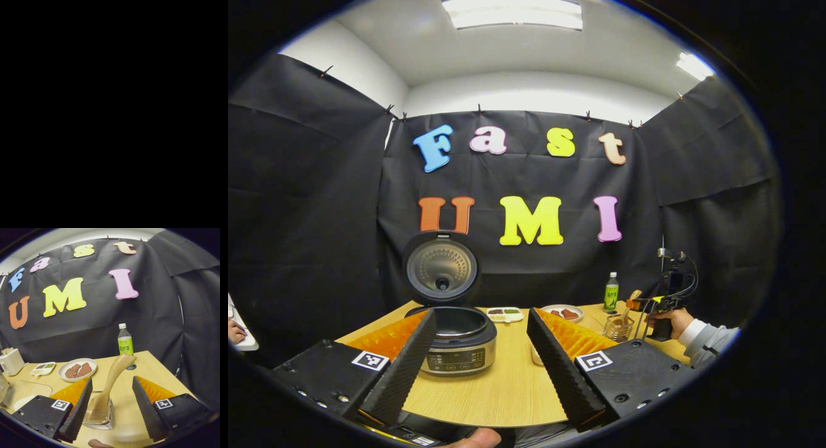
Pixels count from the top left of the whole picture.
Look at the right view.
Question: Tell me which of the rice cooker at 458,338 and the green bottle at 612,291 is more distant from the lens.
Answer: the green bottle

Question: Is the camera more than 22 inches away from point 573,152?
Answer: yes

Question: I want to know how far the small snack tray at 504,315 is from the camera.
Answer: 29.1 inches

Question: Is it the case that point 322,228 is closer to the camera than point 407,87?
Answer: yes

